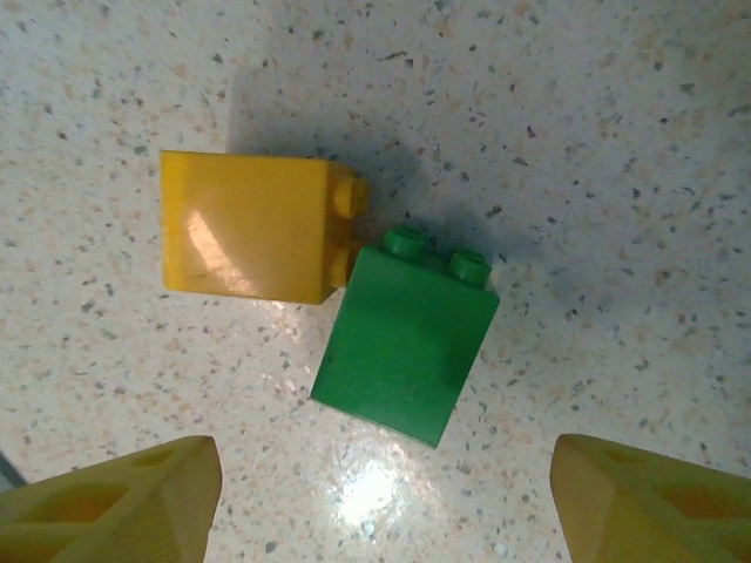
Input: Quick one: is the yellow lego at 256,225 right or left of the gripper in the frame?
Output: Left.
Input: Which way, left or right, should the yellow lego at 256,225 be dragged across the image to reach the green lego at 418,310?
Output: Right.
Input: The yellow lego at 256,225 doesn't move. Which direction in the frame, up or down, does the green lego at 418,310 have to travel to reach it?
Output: Up.
